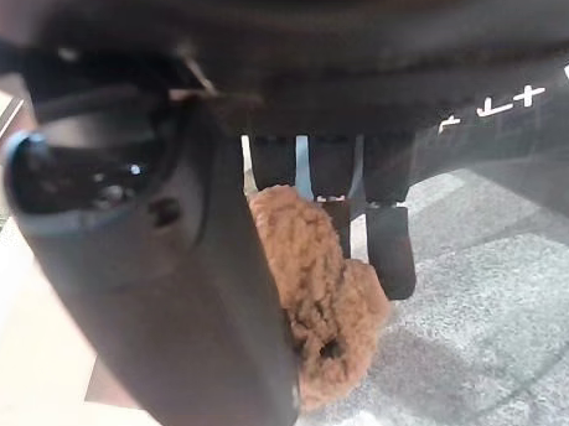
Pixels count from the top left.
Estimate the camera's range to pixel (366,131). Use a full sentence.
The z-distance from the camera to pixel (366,131) is 7.0 cm.

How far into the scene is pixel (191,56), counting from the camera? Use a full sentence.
The depth of pixel (191,56) is 5.1 cm.

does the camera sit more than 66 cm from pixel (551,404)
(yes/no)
No

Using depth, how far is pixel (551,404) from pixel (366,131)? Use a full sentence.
Pixel (551,404) and pixel (366,131) are 43.0 cm apart.

